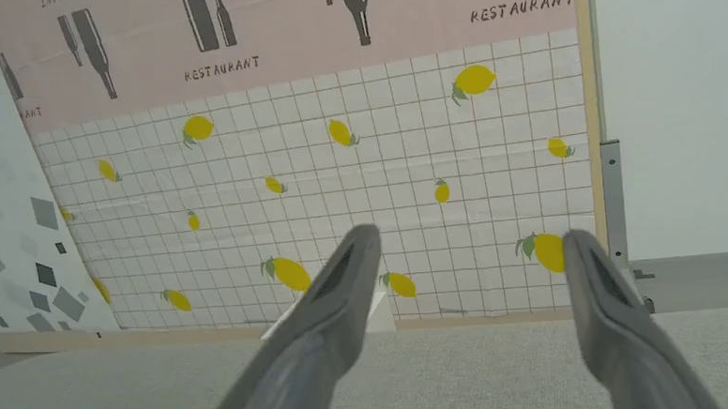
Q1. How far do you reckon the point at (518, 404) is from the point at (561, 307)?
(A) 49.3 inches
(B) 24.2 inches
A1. B

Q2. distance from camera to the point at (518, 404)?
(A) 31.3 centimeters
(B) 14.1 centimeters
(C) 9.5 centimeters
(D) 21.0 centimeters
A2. A

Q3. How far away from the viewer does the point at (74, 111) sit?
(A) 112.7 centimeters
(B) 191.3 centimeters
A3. A

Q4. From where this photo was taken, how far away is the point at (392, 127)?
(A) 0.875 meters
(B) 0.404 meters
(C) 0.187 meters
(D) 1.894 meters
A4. A

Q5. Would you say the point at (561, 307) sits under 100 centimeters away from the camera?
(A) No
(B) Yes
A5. B

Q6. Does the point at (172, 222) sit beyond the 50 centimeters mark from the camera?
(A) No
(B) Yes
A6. B

